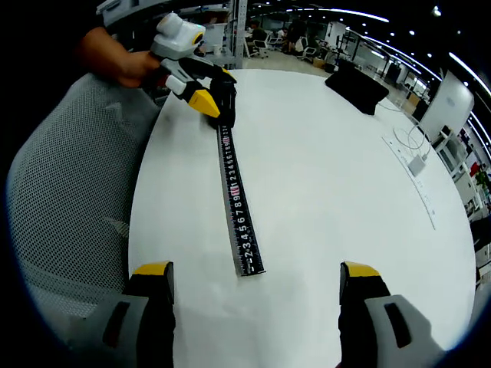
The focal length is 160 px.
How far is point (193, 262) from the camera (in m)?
0.160
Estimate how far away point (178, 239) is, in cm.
17.2
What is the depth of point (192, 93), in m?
0.189
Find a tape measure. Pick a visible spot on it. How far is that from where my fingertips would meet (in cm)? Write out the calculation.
Where the fingertips would meet: pixel (256, 262), depth: about 12.5 cm
Tape measure: pixel (246, 253), depth: about 15.6 cm
Forward = object depth - fingertip depth = 15.6 - 12.5 = 3.1 cm
Right of the fingertips: about -0.9 cm
Down from the fingertips: about 0.4 cm
Distance = sqrt(forward^2 + right^2 + down^2) = sqrt(3.1^2 + (-0.9)^2 + 0.4^2) = 3.3 cm
